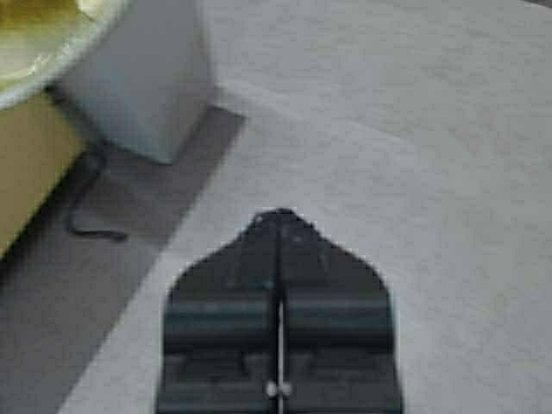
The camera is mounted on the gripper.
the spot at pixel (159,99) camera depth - 126.5 cm
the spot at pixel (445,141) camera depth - 136.2 cm
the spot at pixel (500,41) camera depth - 147.5 cm
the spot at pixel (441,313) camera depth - 119.9 cm
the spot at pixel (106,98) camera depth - 120.0 cm
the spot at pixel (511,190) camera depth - 128.5 cm
